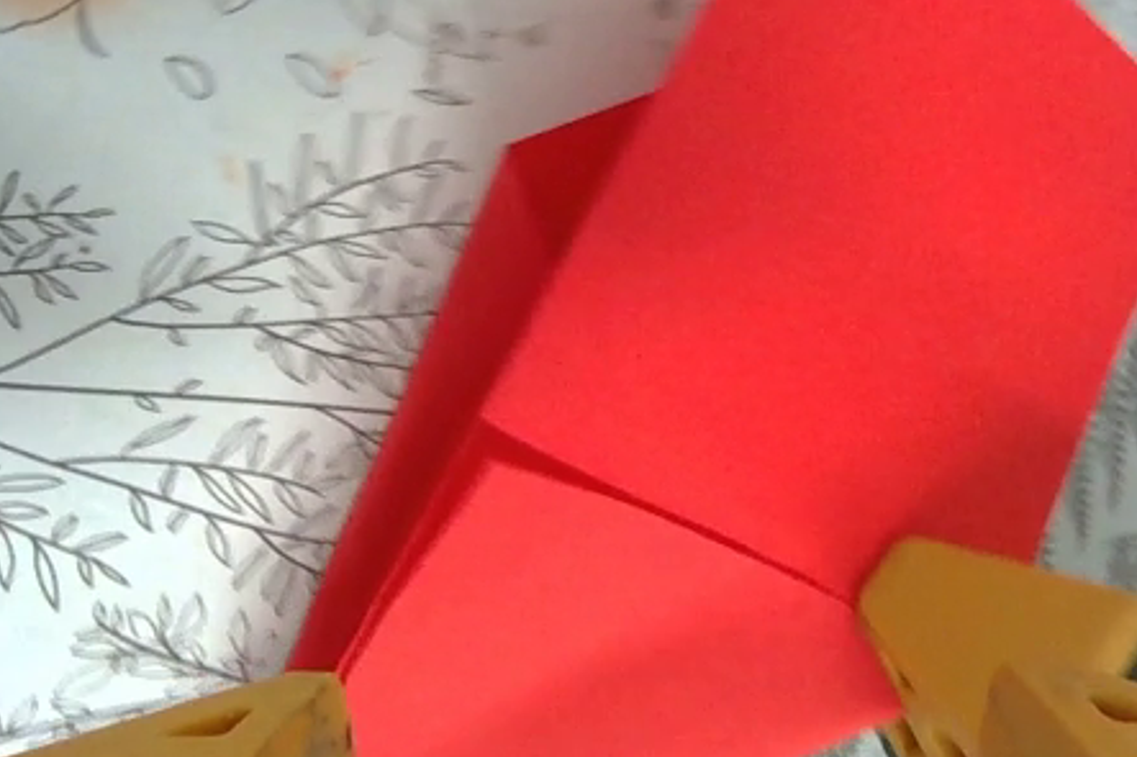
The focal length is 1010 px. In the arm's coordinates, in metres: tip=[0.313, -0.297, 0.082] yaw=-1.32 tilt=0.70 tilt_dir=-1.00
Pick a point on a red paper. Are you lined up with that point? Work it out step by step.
Red paper: pixel (784, 314)
Going straight down, the gripper lands at: (408, 528)
Gap right in the picture ≈ 0.053 m
Gap up in the picture ≈ 0.024 m
Picture right, in the arm's axes = (cos(yaw), sin(yaw)) = (cos(-1.32), sin(-1.32)) = (0.248, -0.969)
Picture up, in the arm's axes = (-sin(yaw), cos(yaw)) = (0.969, 0.248)
Move = gap right × picture right + gap up × picture up = 0.053 × (0.248, -0.969) + 0.024 × (0.969, 0.248) = (0.036, -0.045) m
New position = tip + move = (0.313, -0.297) + (0.036, -0.045) = (0.349, -0.342) m
Length of the move = √(0.036² + (-0.045)²) = 0.058 m
Lined up (within 0.02 m)? 0.058 ≥ 0.02, so no
